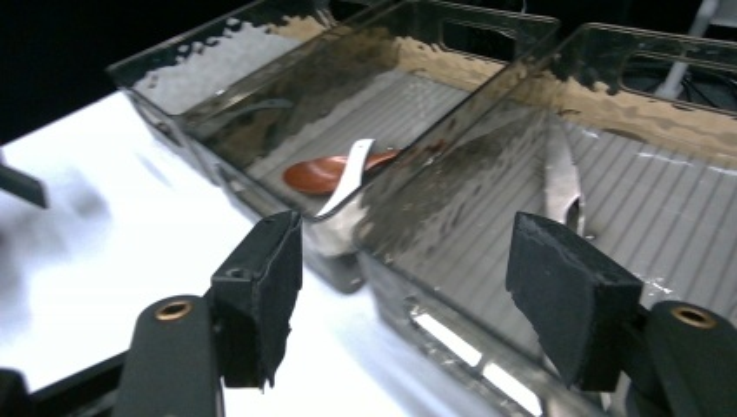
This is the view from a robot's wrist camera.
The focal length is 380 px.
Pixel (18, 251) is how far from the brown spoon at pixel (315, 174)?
Approx. 10.8 inches
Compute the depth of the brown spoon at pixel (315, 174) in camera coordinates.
Approx. 11.7 inches
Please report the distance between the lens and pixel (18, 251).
Approx. 13.0 inches
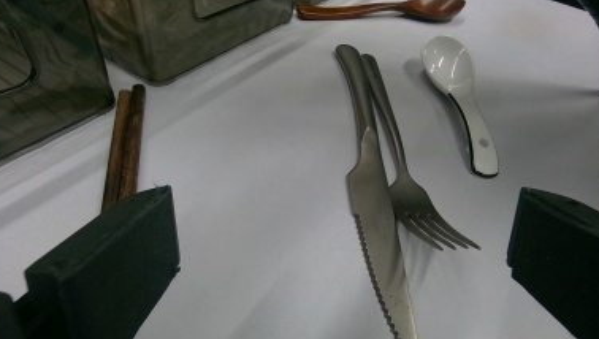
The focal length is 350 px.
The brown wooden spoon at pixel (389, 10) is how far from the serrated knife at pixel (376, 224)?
Approx. 10.0 inches
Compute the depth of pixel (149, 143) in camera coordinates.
Approx. 7.2 inches
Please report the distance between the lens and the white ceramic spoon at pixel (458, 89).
Approx. 9.4 inches
